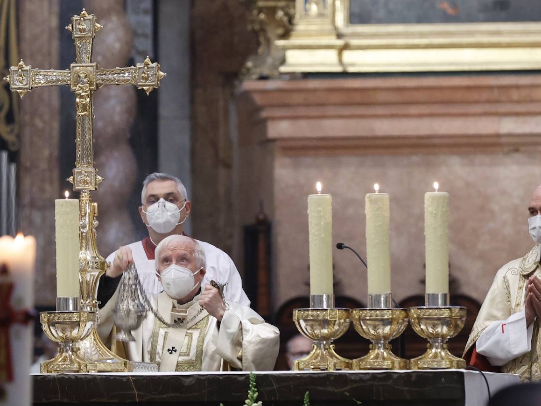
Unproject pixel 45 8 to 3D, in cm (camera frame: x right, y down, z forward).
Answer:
(-144, -124, 1475)

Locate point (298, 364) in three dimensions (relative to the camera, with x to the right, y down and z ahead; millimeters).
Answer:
(85, 489, 7032)

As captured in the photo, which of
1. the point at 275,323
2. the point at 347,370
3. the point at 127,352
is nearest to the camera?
the point at 347,370

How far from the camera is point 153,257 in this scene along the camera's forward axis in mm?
10217

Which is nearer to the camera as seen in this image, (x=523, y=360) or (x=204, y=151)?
(x=523, y=360)

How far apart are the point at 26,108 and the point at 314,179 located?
1.92 metres

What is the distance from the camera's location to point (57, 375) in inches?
260

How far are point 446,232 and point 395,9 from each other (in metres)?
7.64

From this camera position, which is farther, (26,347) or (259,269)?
(259,269)

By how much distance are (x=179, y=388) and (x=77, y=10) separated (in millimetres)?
8416

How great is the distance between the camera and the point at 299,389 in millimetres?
6508

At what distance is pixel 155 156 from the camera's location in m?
14.6

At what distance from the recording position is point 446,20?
14731mm

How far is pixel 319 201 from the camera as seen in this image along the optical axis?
7071 mm

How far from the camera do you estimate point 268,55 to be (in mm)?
14766

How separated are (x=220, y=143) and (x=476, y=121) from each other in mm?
2480

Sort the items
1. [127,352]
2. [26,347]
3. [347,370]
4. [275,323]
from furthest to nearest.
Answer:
[275,323] > [127,352] > [347,370] > [26,347]

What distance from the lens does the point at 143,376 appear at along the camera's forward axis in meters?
6.53

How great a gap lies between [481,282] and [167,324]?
624 centimetres

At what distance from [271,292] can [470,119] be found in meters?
1.65

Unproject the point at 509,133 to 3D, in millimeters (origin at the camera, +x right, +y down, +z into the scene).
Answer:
(1484, -429, 14380)

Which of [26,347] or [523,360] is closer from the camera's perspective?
[26,347]

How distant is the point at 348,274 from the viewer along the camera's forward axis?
14.4 metres
